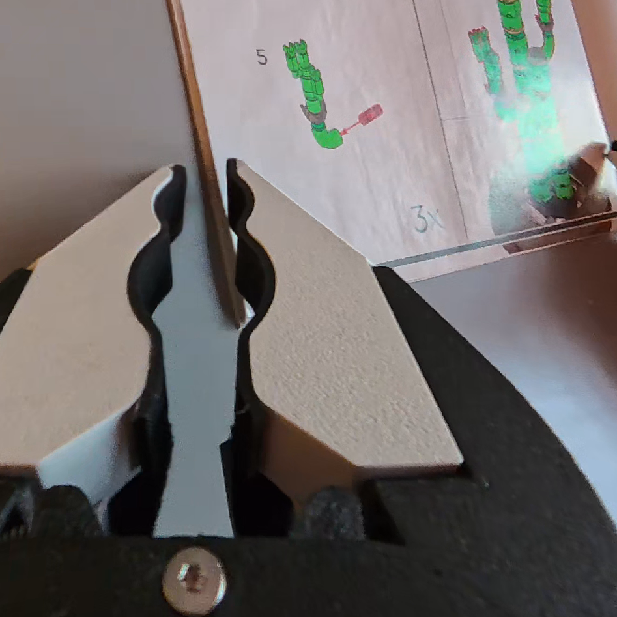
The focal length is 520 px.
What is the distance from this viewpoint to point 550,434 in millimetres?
78

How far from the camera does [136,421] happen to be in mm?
71

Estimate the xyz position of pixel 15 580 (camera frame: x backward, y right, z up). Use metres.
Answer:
(-0.051, -0.029, -0.026)

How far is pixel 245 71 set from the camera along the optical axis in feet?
0.52

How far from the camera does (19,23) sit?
12.0 centimetres

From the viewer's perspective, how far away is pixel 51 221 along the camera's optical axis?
127mm

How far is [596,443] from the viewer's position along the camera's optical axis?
242mm

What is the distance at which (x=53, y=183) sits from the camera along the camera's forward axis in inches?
5.01

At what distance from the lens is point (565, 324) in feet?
0.78

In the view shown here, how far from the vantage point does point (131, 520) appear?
5.56 inches
